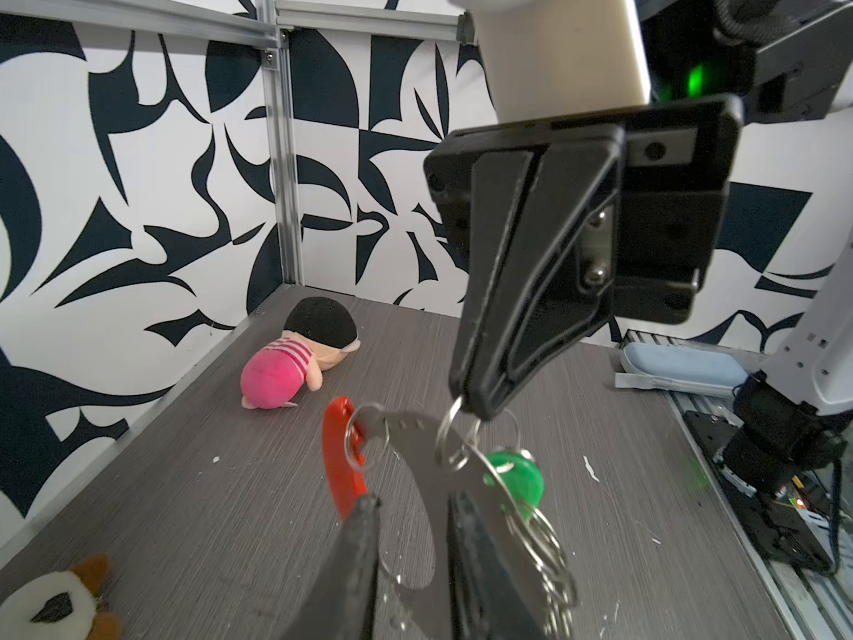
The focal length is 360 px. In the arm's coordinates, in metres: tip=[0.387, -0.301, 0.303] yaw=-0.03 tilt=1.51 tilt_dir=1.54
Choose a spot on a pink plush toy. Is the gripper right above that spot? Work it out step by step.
Pink plush toy: pixel (317, 341)
Spot straight below the gripper: below the picture
Error right in the picture ≈ -0.119 m
Error up in the picture ≈ 0.375 m
Picture right, in the arm's axes = (cos(yaw), sin(yaw)) = (cos(-0.03), sin(-0.03)) = (1.000, -0.030)
Picture up, in the arm's axes = (-sin(yaw), cos(yaw)) = (0.030, 1.000)
Move = error right · picture right + error up · picture up = -0.119 · (1.000, -0.030) + 0.375 · (0.030, 1.000) = (-0.108, 0.379) m
New position = tip + move = (0.387, -0.301) + (-0.108, 0.379) = (0.279, 0.078) m
Length of the move = √((-0.108)² + 0.379²) = 0.394 m
Lined up (within 0.02 m)? 0.394 ≥ 0.02, so no
